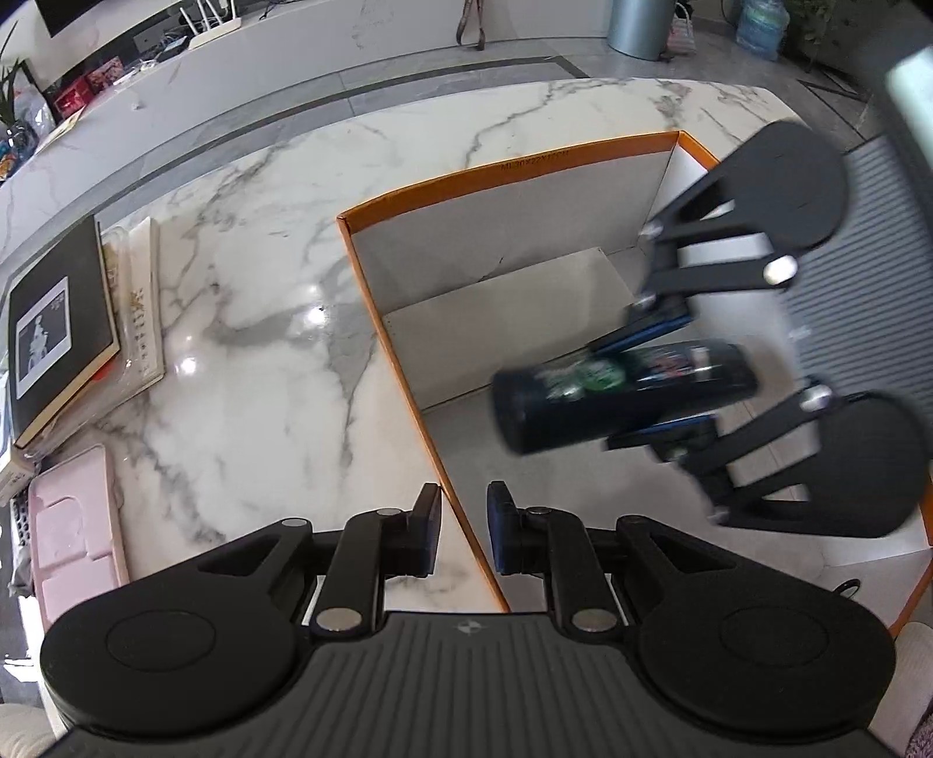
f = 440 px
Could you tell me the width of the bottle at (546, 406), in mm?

Approx. 33 millimetres

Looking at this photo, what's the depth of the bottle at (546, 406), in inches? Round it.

Approx. 6 inches

